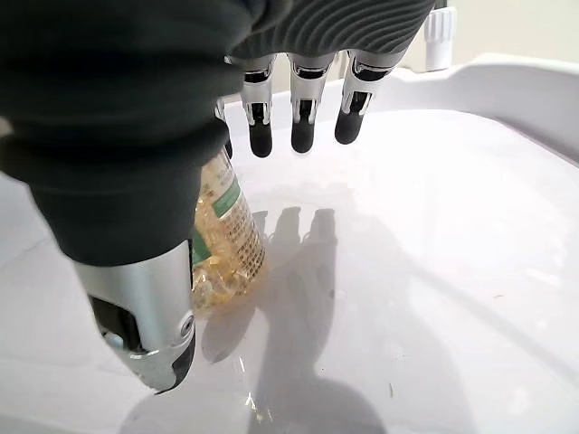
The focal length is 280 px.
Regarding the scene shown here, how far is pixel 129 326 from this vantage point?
66mm

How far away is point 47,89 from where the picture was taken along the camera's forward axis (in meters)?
0.038

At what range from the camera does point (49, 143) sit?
0.043 metres

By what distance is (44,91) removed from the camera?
38 millimetres

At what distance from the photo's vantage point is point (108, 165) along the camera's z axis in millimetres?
44

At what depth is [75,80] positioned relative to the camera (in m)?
0.038

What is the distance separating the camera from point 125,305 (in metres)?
0.062

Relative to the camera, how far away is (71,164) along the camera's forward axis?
0.142ft

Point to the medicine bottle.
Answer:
[221, 240]
